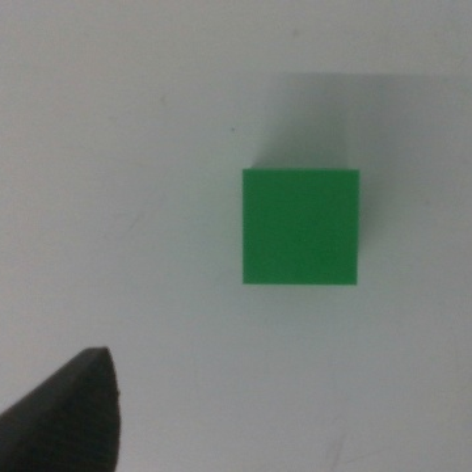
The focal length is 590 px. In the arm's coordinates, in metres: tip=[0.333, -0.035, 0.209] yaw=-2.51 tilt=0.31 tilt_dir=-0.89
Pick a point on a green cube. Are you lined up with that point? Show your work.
Green cube: at (302, 226)
Going straight down, the gripper lands at: (303, 283)
Error right in the picture ~ 0.001 m
Error up in the picture ~ 0.024 m
Picture right, in the arm's axes = (cos(yaw), sin(yaw)) = (cos(-2.51), sin(-2.51)) = (-0.807, -0.590)
Picture up, in the arm's axes = (-sin(yaw), cos(yaw)) = (0.590, -0.807)
Move = error right * picture right + error up * picture up = 0.001 * (-0.807, -0.590) + 0.024 * (0.590, -0.807) = (0.013, -0.020) m
New position = tip + move = (0.333, -0.035) + (0.013, -0.020) = (0.346, -0.055) m
Distance to move = sqrt(0.013**2 + (-0.020)**2) = 0.024 m
Lined up (within 0.02 m)? 0.024 >= 0.02, so no
